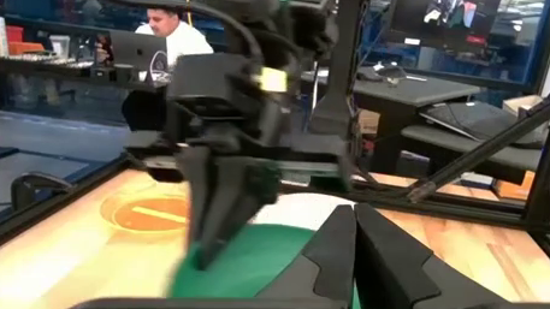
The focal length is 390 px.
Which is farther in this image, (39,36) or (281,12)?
(39,36)

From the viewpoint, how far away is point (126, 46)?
2259 mm

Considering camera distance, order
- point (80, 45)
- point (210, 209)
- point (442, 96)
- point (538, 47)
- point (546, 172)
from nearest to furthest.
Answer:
1. point (210, 209)
2. point (546, 172)
3. point (442, 96)
4. point (80, 45)
5. point (538, 47)

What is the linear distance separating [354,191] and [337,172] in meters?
0.428

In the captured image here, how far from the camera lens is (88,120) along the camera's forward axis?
12.044 feet

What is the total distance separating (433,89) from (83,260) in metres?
1.042

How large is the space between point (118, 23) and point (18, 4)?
0.879 meters

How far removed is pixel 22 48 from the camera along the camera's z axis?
7.389 feet

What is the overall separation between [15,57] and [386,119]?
1.978 meters

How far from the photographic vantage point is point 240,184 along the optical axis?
0.281m

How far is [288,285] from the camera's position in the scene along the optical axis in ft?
0.204

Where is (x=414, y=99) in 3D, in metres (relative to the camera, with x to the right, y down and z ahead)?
(0.367, -0.145, 0.990)

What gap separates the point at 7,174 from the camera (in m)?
2.649

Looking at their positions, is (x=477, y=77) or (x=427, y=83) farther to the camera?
(x=477, y=77)

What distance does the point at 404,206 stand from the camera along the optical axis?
2.161 ft

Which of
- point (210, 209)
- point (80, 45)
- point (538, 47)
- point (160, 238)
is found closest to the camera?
point (210, 209)

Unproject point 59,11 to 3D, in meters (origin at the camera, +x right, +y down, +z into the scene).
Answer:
(-1.874, -1.256, 3.584)

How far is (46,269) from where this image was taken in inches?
17.70

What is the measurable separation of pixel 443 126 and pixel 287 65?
2.595ft

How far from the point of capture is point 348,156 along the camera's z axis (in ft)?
0.905

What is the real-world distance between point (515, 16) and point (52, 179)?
11.987 ft

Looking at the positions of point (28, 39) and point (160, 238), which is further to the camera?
point (28, 39)

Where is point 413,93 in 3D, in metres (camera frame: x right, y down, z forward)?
(0.387, -0.171, 1.053)
